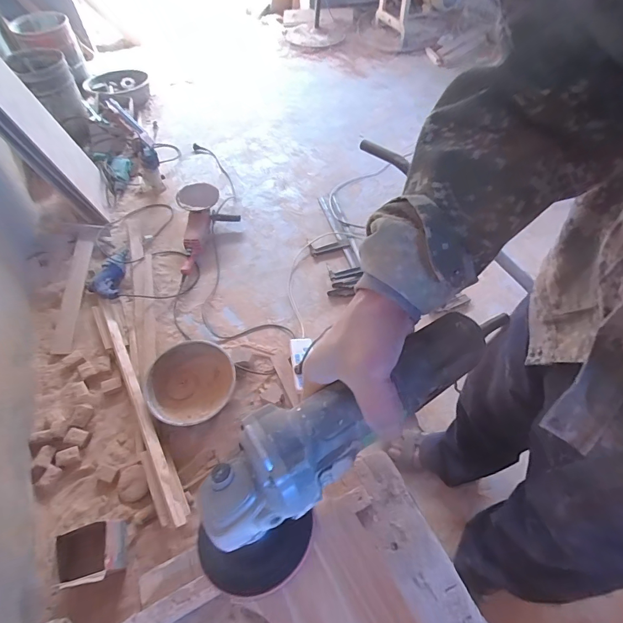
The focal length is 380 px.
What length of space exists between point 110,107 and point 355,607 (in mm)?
2067

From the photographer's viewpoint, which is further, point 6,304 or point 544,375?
point 6,304

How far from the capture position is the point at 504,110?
0.923ft

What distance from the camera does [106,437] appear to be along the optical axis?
3.676 ft

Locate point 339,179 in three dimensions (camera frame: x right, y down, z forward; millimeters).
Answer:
(138, -644, 1828)

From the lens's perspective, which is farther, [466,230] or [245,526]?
[466,230]

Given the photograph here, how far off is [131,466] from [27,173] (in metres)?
1.290

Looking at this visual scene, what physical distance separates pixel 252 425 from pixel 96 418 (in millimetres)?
1090

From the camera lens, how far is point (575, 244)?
444 mm

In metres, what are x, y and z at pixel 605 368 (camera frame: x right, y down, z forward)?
(0.301, 0.058, 0.385)

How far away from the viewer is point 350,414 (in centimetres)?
27.6

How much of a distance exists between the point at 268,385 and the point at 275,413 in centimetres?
93.7

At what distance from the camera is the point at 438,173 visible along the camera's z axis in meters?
0.302

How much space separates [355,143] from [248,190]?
0.658m

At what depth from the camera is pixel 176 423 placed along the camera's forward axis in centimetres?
109.4

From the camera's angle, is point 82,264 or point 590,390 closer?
point 590,390

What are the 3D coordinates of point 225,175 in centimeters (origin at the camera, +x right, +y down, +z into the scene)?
(-42.3, -67.1, 185.0)

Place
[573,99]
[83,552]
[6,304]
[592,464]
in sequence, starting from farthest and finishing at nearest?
[6,304], [83,552], [592,464], [573,99]

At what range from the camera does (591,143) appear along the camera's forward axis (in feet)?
0.895

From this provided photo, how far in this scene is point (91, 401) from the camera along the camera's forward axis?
3.810 ft

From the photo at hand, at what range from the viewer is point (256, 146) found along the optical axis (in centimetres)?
190.2

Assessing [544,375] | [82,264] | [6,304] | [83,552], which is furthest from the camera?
[82,264]

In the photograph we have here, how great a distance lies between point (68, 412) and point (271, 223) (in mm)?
1019
